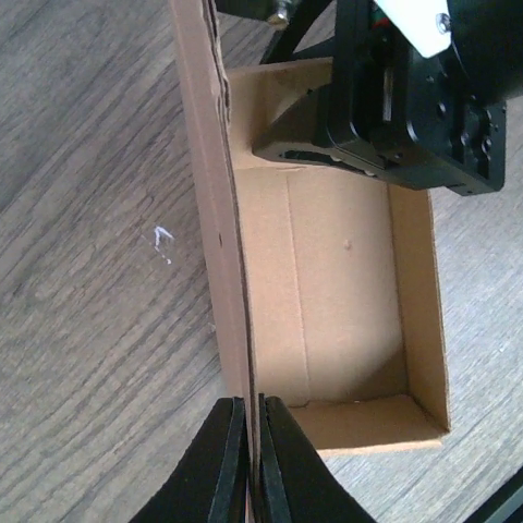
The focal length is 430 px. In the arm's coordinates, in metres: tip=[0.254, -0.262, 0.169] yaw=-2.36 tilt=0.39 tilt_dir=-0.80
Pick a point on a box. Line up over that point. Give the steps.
Box: at (319, 253)
Spot straight below the gripper: (248, 311)
Error right in the image ≈ 0.042 m
Error up in the image ≈ 0.035 m
Image right, in the arm's axes = (cos(yaw), sin(yaw)) = (cos(-2.36), sin(-2.36)) = (-0.710, -0.704)
Image up, in the arm's axes = (-sin(yaw), cos(yaw)) = (0.704, -0.710)
Move = error right * image right + error up * image up = 0.042 * (-0.710, -0.704) + 0.035 * (0.704, -0.710) = (-0.005, -0.054) m
Target = tip + move = (0.254, -0.262) + (-0.005, -0.054) = (0.249, -0.316) m
Distance to move = sqrt((-0.005)^2 + (-0.054)^2) = 0.054 m
Lined up before moving (within 0.02 m)? 0.054 >= 0.02, so no
